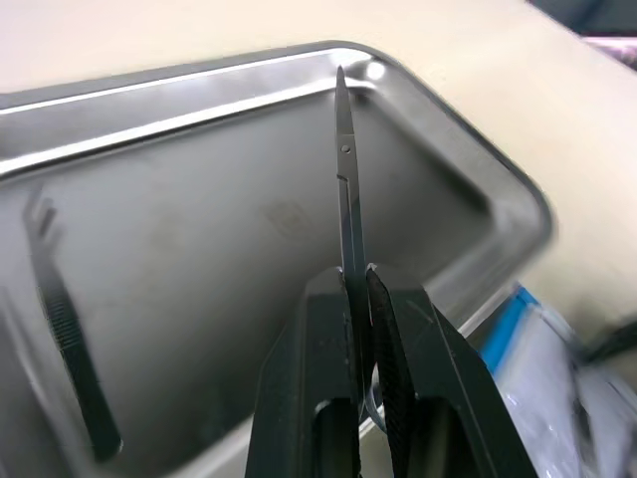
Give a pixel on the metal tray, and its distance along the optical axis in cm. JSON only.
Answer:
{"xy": [180, 119], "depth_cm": 23.0}

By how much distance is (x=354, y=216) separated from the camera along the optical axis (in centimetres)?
10.2

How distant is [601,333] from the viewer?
0.233m

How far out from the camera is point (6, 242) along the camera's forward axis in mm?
161

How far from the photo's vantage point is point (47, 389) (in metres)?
0.131

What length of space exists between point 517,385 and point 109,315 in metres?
0.189

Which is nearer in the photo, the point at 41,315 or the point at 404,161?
the point at 41,315

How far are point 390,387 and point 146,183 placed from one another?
0.178 meters

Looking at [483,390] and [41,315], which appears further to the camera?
[41,315]

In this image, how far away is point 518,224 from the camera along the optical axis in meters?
0.257

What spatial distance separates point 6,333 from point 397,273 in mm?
142

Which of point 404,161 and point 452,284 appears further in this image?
point 404,161

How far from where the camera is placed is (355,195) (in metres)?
0.105

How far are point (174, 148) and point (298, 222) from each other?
0.081 metres

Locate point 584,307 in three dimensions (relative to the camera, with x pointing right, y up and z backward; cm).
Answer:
(16.5, -4.4, -24.1)

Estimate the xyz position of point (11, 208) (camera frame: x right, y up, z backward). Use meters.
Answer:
(-0.136, 0.012, -0.170)

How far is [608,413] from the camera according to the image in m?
0.196

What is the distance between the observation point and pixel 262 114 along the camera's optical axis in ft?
0.856
